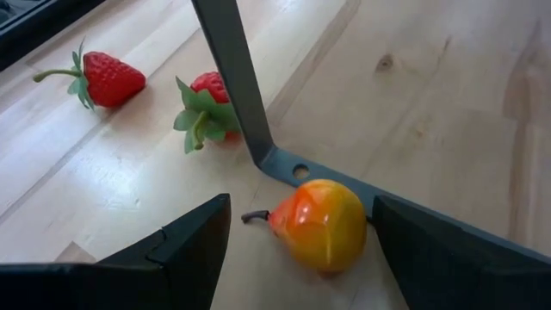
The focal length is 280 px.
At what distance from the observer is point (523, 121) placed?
13.1 centimetres

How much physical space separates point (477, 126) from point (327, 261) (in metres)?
0.10

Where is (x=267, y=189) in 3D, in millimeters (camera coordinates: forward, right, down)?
(130, -5, 15)

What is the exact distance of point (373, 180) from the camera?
0.12 meters

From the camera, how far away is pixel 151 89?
7.30 inches

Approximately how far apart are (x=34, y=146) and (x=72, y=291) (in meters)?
0.18

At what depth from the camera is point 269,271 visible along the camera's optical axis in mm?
110

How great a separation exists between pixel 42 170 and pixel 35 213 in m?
0.03

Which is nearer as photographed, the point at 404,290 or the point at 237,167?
the point at 404,290

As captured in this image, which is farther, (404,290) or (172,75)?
(172,75)

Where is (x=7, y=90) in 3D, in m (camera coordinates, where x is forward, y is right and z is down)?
(0.210, -0.205, -0.051)

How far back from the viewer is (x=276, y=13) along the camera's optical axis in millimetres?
219

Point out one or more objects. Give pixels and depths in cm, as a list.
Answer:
- small orange-yellow pear (321, 224): 9.1 cm

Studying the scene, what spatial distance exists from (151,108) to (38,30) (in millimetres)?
166

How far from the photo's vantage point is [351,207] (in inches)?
3.77

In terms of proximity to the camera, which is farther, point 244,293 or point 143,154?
point 143,154

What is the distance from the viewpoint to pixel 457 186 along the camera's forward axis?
11.8 cm

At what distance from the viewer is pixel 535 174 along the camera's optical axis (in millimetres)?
116
